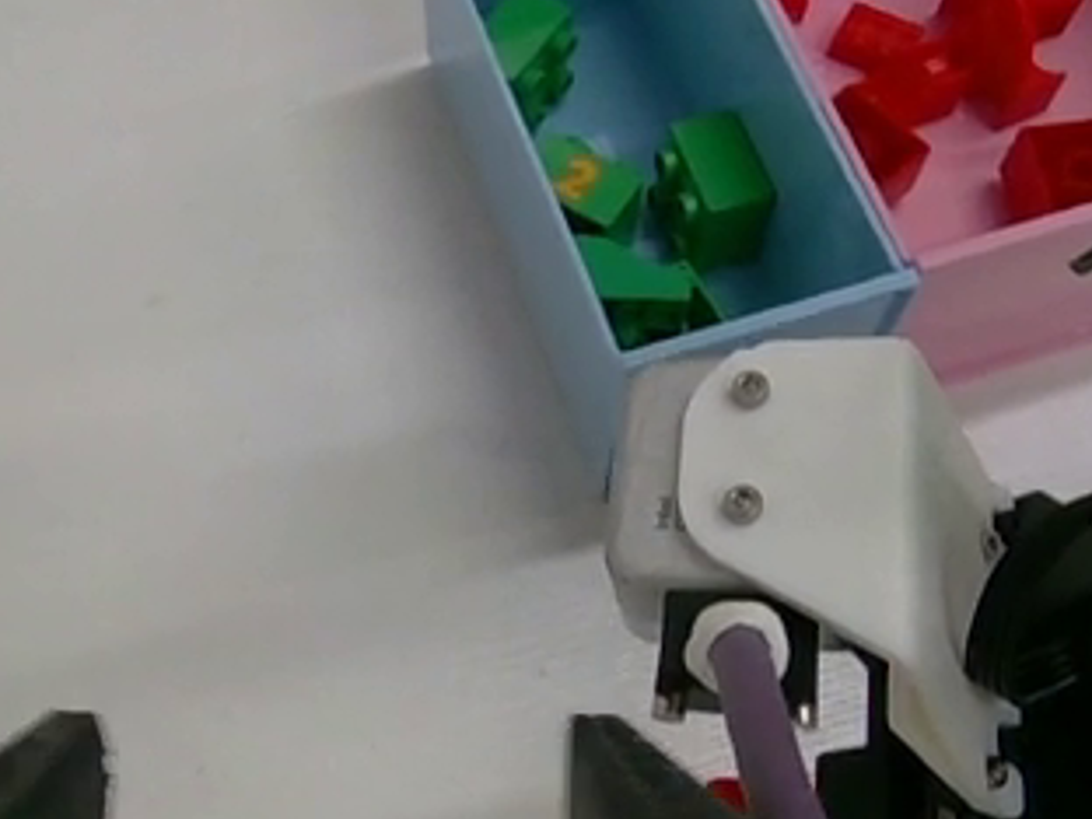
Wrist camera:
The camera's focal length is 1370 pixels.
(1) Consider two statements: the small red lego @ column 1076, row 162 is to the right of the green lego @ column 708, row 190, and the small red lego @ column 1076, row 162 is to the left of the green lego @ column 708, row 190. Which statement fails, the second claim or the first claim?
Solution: the second claim
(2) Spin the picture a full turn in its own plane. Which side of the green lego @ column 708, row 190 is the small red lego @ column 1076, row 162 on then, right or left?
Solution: right
